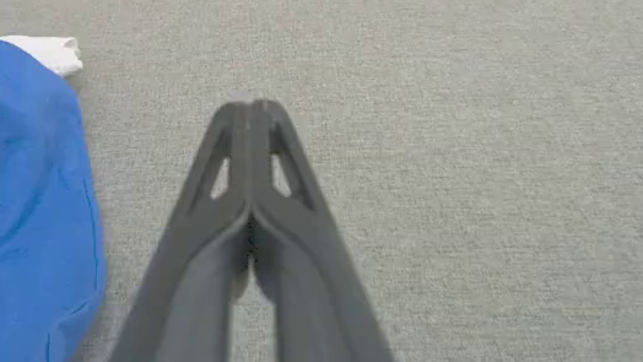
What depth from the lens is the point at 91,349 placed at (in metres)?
0.221

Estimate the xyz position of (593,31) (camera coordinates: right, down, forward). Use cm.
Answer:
(15.4, -8.6, 36.1)

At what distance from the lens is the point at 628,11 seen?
1.237 ft

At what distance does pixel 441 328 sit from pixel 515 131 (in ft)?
0.370

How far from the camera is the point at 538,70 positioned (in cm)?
33.5

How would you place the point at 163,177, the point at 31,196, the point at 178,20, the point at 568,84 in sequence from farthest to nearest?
the point at 178,20
the point at 568,84
the point at 163,177
the point at 31,196

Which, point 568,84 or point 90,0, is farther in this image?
point 90,0

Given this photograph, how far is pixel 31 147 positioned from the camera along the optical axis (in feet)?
0.818

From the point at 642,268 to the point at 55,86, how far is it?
0.840ft

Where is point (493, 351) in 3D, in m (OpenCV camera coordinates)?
(0.058, 0.058, 0.231)

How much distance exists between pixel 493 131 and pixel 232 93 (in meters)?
0.130

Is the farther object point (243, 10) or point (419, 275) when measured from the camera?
point (243, 10)

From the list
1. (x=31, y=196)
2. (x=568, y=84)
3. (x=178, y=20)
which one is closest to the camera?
(x=31, y=196)

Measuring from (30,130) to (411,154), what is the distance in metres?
0.173

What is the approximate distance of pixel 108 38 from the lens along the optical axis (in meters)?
0.357

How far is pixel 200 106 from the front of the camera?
12.25 inches

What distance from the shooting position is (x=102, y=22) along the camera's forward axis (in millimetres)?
370

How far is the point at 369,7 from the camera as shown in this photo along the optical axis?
37.9 cm

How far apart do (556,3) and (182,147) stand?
248 mm

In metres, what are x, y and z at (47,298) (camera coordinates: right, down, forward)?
(-0.104, 0.045, 0.226)

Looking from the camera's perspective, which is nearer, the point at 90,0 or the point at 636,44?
the point at 636,44

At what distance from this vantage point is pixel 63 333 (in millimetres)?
195

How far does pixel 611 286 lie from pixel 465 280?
5.3 centimetres
